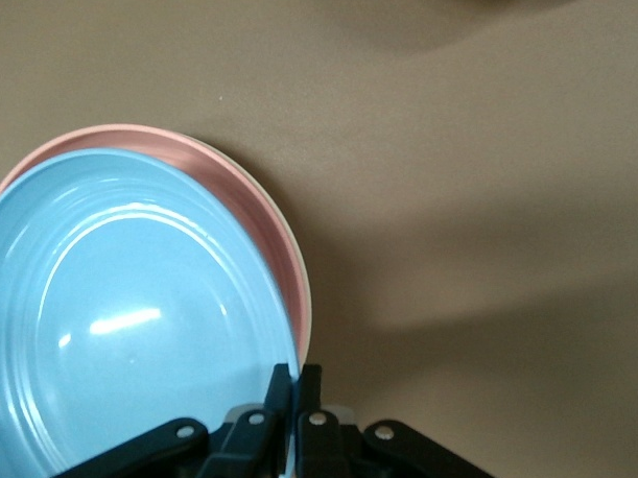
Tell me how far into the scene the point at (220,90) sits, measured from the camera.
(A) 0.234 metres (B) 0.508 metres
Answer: (A) 0.234 metres
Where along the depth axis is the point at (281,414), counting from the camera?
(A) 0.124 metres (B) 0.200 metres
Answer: (A) 0.124 metres
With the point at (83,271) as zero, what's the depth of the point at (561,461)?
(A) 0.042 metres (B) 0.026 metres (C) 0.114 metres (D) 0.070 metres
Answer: (A) 0.042 metres
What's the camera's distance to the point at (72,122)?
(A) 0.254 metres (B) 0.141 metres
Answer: (A) 0.254 metres
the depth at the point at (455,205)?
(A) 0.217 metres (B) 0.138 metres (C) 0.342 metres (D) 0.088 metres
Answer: (A) 0.217 metres
